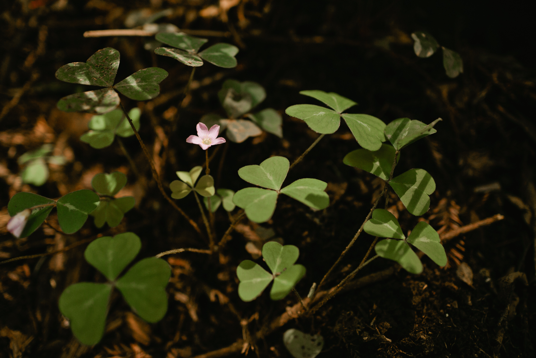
Comparing the clover-shaped leaf located at (106,78) and the pink flower located at (206,136), the one that measures more along its longest axis is the clover-shaped leaf.
The glossy green leaf located at (147,288) measures 3 cm across.
The longest visible dimension of the sunlit leaf located at (113,253) is 3 cm.
Checking the pink flower located at (206,136) against the sunlit leaf located at (113,253), the farther from the camera turns out to be the pink flower.
From the folded leaf located at (373,160) to the pink flower located at (206,136) it is 10 cm.
